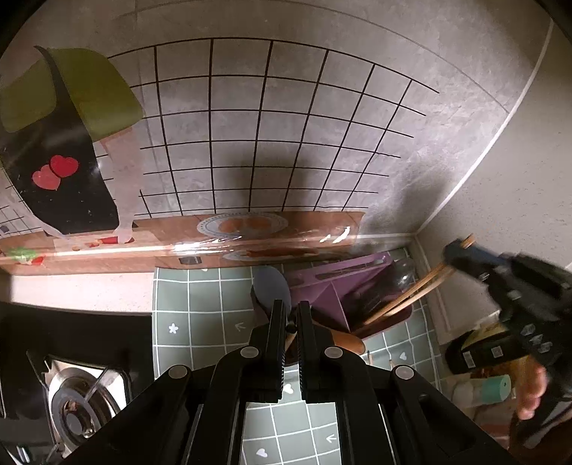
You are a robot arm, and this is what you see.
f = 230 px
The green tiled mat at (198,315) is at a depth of 30 centimetres.
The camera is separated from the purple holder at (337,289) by 29 centimetres.
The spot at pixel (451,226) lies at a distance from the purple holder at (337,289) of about 22 centimetres.
